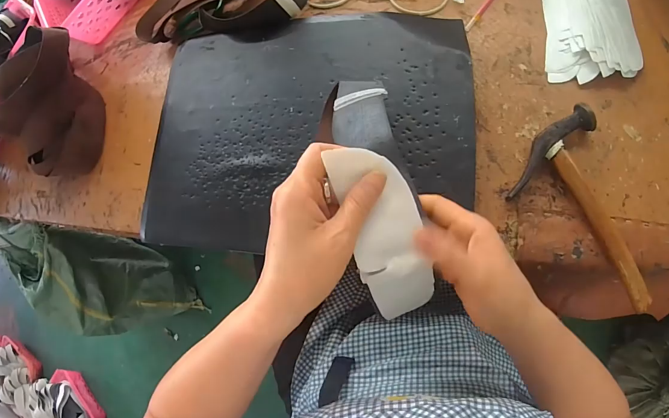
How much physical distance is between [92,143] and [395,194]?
0.50 metres

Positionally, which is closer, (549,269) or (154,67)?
(549,269)

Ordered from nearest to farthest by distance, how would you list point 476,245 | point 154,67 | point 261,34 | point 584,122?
point 476,245, point 584,122, point 261,34, point 154,67

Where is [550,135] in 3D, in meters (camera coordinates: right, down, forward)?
(0.232, -0.080, 0.343)

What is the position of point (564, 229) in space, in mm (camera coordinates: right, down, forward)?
(252, 20, 349)

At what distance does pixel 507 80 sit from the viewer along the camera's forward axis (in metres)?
0.39

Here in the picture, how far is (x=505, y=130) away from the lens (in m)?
0.39

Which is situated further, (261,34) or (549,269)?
(261,34)

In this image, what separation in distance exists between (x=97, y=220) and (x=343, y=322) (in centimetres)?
41.1

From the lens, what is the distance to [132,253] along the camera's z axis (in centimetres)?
103.9

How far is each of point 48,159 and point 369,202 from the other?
523 millimetres

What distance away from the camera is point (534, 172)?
1.218ft

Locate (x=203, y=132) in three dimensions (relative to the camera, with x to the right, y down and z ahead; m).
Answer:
(-0.168, -0.099, 0.449)

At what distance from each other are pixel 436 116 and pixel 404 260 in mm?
185

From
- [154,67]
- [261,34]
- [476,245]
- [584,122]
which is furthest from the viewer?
[154,67]

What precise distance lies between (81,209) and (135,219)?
14.3 centimetres

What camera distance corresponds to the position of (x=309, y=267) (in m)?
0.24

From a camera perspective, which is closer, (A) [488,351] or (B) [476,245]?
(B) [476,245]

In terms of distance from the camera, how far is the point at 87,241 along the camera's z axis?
93.0 cm

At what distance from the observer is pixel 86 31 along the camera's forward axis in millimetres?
531

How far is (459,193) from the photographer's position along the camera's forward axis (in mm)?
364

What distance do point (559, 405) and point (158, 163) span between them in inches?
21.65

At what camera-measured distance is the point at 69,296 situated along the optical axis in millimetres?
731
